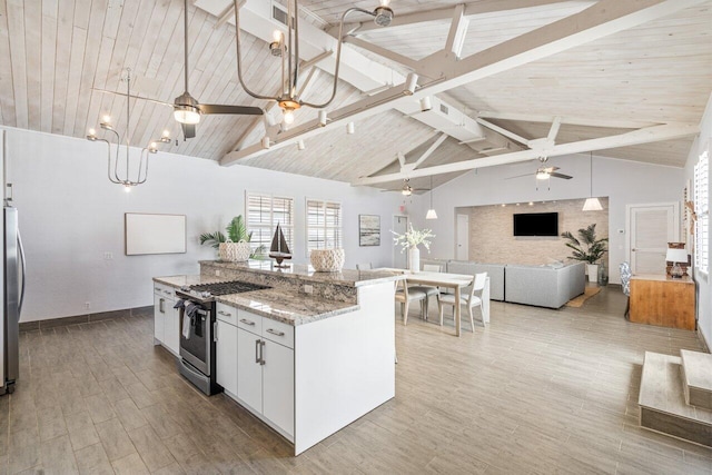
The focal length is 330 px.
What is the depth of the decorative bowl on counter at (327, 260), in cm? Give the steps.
Edges: (309, 260), (344, 260)
True size ≈ 32.8 cm
Size in the image = 344 − 309 = 35 px
Distance = focal length × true size / size in the image = 330 × 32.8 / 35 = 309.3 cm
